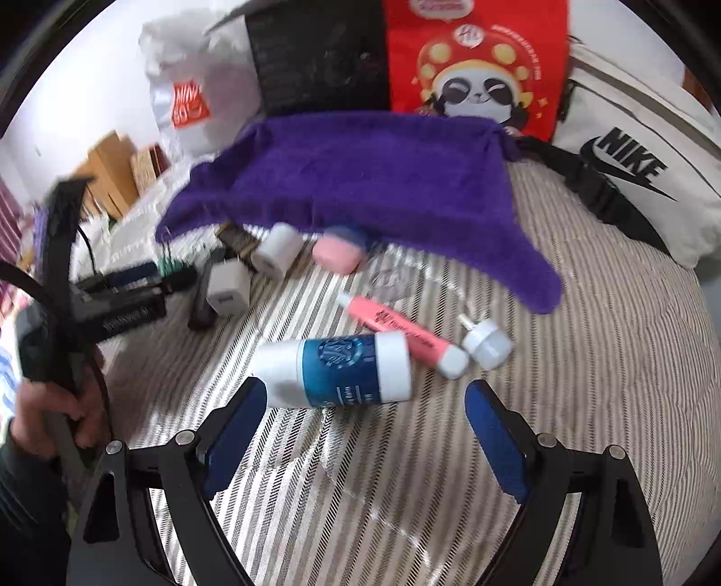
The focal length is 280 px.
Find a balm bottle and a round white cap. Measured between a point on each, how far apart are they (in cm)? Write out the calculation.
Balm bottle: pixel (349, 369), depth ≈ 12.9 cm
Round white cap: pixel (391, 345), depth ≈ 13.3 cm
Difference in the image plane ≈ 2.3 cm
Depth difference = 13.3 - 12.9 = 0.4 cm
Straight-line distance = sqrt(difference in the image plane^2 + depth difference^2) = sqrt(2.3^2 + 0.4^2) = 2.3 cm
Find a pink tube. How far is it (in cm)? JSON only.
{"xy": [434, 350], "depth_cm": 15.2}
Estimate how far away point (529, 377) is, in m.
0.14
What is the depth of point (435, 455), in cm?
12.9
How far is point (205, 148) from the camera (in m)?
0.36
